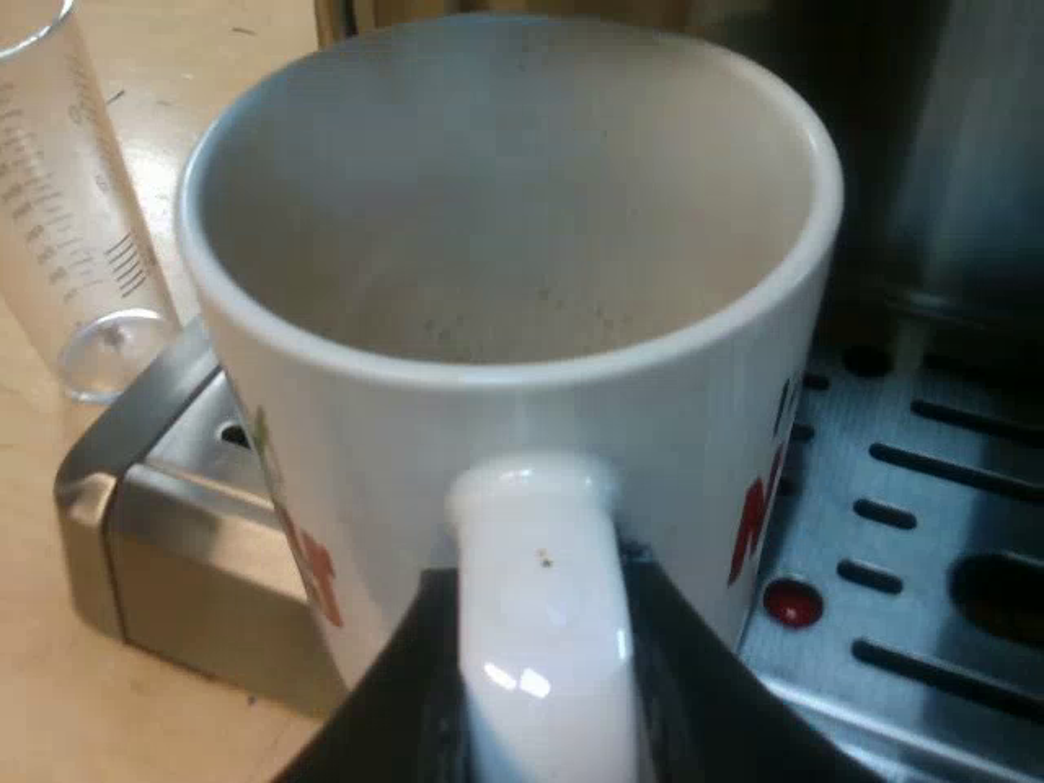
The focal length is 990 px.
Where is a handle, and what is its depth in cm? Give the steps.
Location: (545, 619)
Endpoints: (458, 636), (629, 612)
Size in the image = sqrt((629 - 458)^2 + (636 - 612)^2) = 173 px
Real size: about 1.5 cm
Depth = focal length * real size / size in the image = 990 * 1.5 / 173 = 8.6 cm
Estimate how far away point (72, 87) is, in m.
0.241
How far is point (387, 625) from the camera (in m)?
0.134
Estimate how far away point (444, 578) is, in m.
0.098
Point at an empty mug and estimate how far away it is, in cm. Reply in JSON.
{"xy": [490, 247], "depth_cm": 17.0}
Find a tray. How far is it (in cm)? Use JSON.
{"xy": [915, 539], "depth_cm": 19.7}
